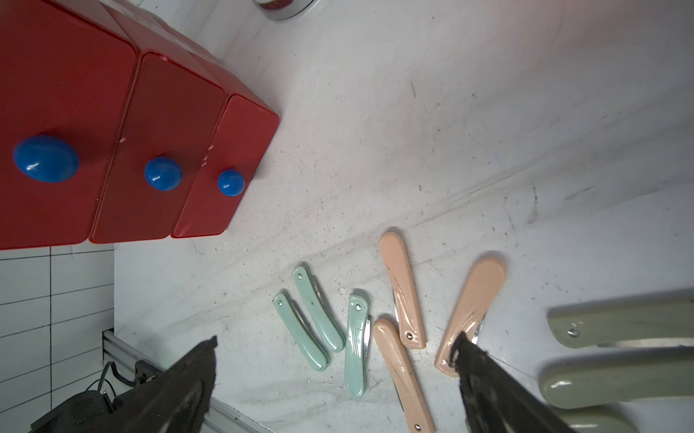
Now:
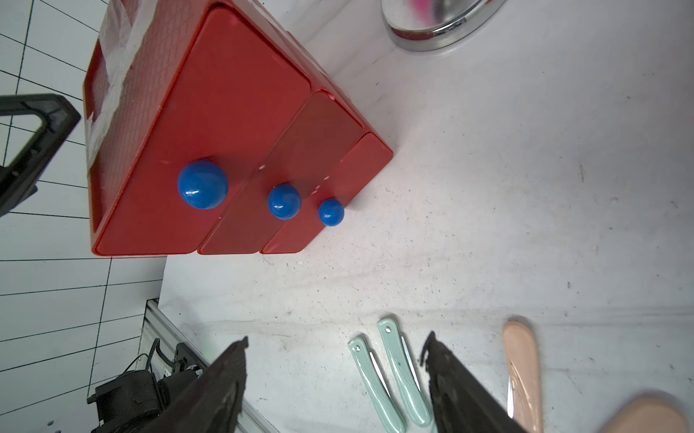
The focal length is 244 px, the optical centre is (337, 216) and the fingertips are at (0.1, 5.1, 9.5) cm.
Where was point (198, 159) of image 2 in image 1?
[33, 135]
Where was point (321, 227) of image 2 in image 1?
[234, 203]
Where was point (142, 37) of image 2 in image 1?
out of view
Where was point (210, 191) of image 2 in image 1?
[52, 162]
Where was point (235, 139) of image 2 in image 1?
[72, 112]
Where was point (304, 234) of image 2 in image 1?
[217, 212]
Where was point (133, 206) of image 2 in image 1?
out of view
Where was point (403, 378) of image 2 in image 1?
[317, 314]
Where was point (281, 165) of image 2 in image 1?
[147, 137]
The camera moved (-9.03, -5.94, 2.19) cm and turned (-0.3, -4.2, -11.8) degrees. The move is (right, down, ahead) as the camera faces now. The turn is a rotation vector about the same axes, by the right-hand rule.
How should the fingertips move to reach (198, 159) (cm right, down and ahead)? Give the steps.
Match in image 1: (33, 135)
Lens distortion: small
Corrected for the turn = (33, 135) rotated by (0.3, 4.2, 11.8) degrees = (95, 86)
Disparity in x = 95 - 198 = -103 px
Pixels from centre = 95 - 337 = -242 px
Depth = (focal length * move right - pixels from centre * move ahead) / disparity = (244 * (-9.03) - (-242) * 2.19) / (-103) = (-2203.32 - (-529.98)) / (-103) = -1673.34 / (-103) = 16.2 cm
Right of the camera ≈ -9.2 cm
Down from the camera ≈ -3.5 cm
Offset = (right, down, depth) - fingertips = (-9.2, -3.5, 16.2) - (0.1, 5.1, 9.5) = (-9.3, -8.6, 6.7) cm
Would the fingertips close on that exact spot? no
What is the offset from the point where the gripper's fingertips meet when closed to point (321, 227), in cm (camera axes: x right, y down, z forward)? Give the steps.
Match in image 1: (234, 203)
Lens distortion: small
Corrected for the turn = (234, 203) rotated by (0.3, 4.2, 11.8) degrees = (259, 184)
Disparity in x = 259 - 321 = -62 px
Pixels from centre = 259 - 337 = -78 px
Depth = (focal length * move right - pixels from centre * move ahead) / disparity = (244 * (-9.03) - (-78) * 2.19) / (-62) = (-2203.32 - (-170.82)) / (-62) = -2032.5 / (-62) = 32.8 cm
Right of the camera = (x - centre x) * depth / focal length = (321 - 337) * 32.8 / 244 = -2.2 cm
Down from the camera = (y - centre y) * depth / focal length = (227 - 216) * 32.8 / 244 = 1.5 cm
Offset = (right, down, depth) - fingertips = (-2.2, 1.5, 32.8) - (0.1, 5.1, 9.5) = (-2.3, -3.6, 23.3) cm
Would the fingertips close on that exact spot? no
